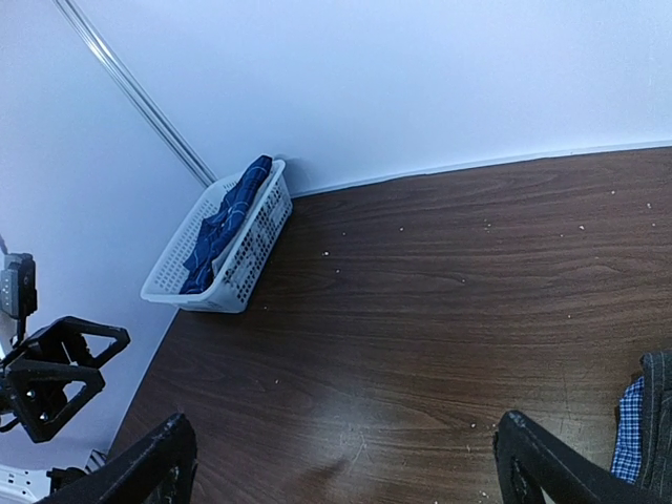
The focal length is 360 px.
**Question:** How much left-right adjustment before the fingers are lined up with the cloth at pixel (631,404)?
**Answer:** About 27.9 centimetres to the right.

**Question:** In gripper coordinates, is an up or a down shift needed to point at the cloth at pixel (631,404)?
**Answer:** It's down.

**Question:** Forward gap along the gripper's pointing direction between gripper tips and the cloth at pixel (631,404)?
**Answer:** 10.0 centimetres forward.

